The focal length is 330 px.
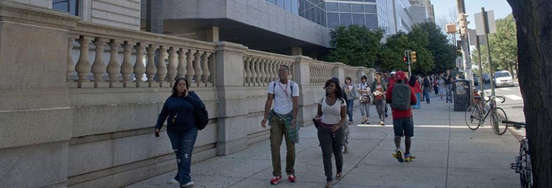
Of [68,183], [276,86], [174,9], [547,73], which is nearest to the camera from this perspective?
[547,73]

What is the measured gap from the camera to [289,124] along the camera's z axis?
4859 mm

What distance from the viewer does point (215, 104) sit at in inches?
256

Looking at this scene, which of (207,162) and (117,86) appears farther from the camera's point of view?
(207,162)

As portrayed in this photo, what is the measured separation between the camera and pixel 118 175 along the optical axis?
4668mm

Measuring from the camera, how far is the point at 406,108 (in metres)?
5.81

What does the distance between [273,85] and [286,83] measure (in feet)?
0.69

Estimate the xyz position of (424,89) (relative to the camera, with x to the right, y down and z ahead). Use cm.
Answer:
(893, -27, 1972)

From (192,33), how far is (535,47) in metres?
24.4

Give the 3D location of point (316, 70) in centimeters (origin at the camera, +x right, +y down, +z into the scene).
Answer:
(148, -86, 1191)

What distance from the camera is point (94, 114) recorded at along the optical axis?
4.30 meters

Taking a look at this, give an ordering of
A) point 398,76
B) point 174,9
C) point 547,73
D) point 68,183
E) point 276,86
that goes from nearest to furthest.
point 547,73
point 68,183
point 276,86
point 398,76
point 174,9

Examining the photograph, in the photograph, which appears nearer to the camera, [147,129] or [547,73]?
[547,73]

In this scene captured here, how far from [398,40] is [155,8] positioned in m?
23.9

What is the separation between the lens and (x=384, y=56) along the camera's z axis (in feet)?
104

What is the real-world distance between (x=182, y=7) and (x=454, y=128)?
57.9 ft

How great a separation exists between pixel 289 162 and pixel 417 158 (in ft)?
9.03

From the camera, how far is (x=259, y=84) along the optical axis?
8086 mm

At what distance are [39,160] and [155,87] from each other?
6.61 feet

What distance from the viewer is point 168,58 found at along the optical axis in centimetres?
573

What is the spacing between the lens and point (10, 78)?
3.45m

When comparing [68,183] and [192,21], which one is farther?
[192,21]

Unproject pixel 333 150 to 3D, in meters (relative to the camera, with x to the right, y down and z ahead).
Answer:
(0.84, 0.83, 4.82)
